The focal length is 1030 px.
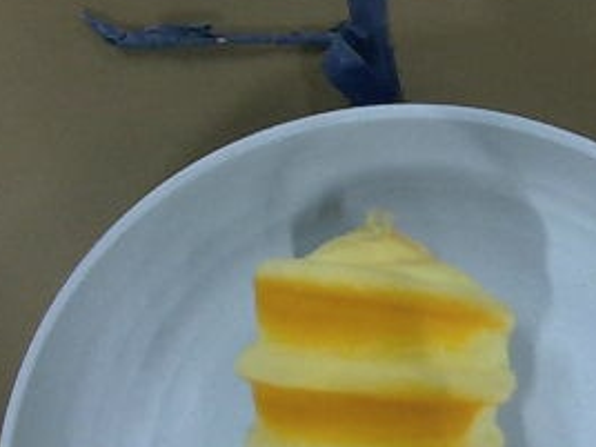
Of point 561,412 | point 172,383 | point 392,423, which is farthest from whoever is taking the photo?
point 172,383

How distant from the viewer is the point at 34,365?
249 millimetres

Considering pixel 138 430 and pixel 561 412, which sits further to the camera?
pixel 138 430

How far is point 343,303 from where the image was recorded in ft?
0.708

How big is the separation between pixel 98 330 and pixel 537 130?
114mm

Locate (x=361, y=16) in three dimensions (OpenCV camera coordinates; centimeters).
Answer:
(1.5, -5.0, 24.8)

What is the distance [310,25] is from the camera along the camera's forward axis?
25.2cm

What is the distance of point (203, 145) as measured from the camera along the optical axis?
26.3 centimetres

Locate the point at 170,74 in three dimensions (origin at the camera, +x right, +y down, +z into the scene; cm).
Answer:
(-3.1, -3.7, 26.2)

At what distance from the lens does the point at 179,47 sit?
26.1 centimetres

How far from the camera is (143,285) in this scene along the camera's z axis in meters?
0.252

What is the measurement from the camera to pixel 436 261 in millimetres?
224

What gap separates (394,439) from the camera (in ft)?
0.695

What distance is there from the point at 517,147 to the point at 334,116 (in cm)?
4.0

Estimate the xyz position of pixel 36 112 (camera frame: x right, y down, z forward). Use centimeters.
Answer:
(-6.5, -2.8, 27.3)

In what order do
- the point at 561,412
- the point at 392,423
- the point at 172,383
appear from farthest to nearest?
the point at 172,383 → the point at 561,412 → the point at 392,423

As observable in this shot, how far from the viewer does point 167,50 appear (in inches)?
10.31

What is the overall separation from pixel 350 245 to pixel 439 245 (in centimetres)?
2.9

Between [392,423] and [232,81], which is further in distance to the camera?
[232,81]

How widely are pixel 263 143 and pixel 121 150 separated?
0.053 metres

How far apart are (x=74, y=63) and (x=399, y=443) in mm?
127

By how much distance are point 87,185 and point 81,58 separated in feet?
0.104
